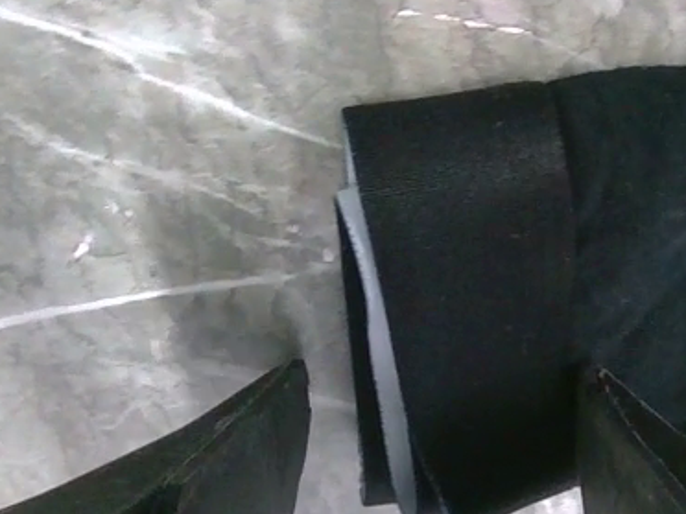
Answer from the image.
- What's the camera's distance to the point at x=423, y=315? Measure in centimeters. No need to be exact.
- about 12cm
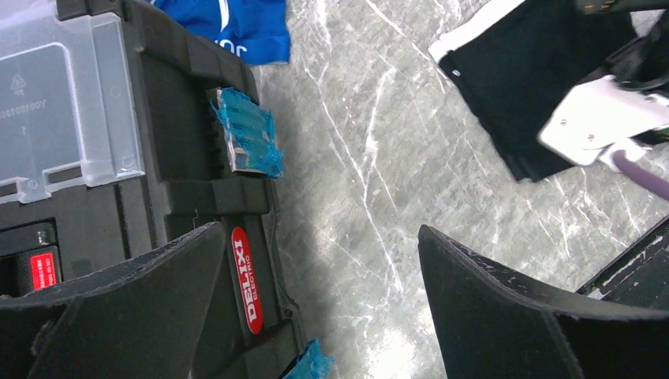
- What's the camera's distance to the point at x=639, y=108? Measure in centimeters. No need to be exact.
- about 22cm
